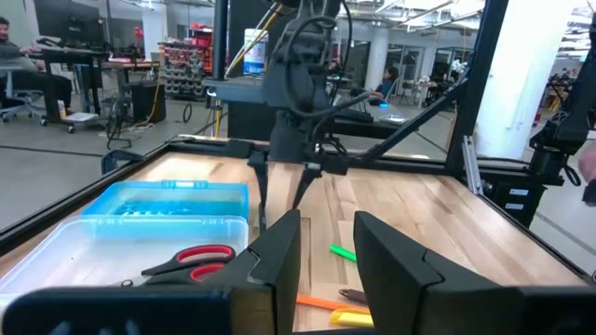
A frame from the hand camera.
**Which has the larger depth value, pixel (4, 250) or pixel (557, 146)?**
pixel (557, 146)

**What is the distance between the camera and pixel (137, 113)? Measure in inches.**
132.0 inches

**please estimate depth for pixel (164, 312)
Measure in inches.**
1.4 inches

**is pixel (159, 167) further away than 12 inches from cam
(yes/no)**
yes

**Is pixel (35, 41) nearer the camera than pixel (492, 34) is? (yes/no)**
no

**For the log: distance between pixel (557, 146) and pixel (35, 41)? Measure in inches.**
145.0 inches

